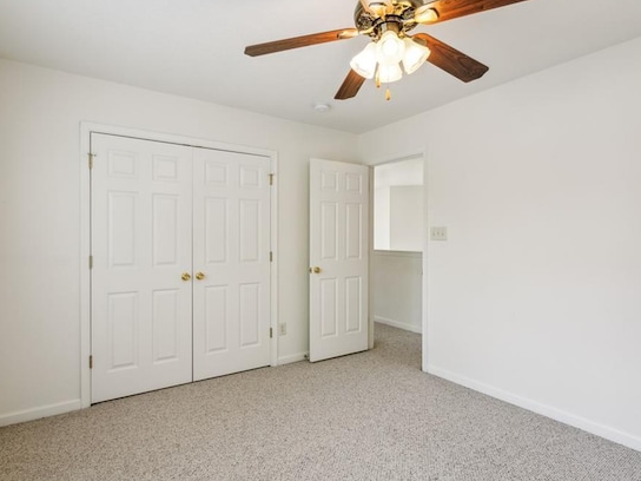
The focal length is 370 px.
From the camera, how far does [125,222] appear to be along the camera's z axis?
2.80m

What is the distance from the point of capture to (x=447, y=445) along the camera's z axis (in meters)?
2.23

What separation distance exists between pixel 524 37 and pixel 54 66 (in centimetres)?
301

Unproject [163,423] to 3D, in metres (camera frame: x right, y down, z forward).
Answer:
(-1.04, 1.21, 2.41)

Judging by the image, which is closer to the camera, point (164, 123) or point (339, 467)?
point (339, 467)

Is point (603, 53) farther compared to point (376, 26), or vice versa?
point (603, 53)

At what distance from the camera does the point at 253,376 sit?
10.8ft

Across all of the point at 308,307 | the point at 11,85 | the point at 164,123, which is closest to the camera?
the point at 11,85

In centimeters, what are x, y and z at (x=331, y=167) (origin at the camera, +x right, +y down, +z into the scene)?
(11, -74, 381)

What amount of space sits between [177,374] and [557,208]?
123 inches

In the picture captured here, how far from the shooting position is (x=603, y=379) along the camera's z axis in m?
2.40

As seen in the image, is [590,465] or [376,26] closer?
[376,26]

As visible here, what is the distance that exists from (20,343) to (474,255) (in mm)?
3382

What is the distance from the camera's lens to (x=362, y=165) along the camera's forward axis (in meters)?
4.07

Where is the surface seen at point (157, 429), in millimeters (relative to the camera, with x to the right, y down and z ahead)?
(-1045, 1207, 2332)

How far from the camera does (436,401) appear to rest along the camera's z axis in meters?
2.85

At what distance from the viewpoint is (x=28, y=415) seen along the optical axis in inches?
95.3

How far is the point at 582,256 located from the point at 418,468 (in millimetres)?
1687

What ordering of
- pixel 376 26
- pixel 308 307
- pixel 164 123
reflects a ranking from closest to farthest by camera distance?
pixel 376 26 → pixel 164 123 → pixel 308 307

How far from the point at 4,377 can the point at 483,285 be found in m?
3.49

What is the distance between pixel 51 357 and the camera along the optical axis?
2.51m

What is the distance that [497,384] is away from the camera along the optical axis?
2.95 meters

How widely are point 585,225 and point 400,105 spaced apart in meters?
1.70
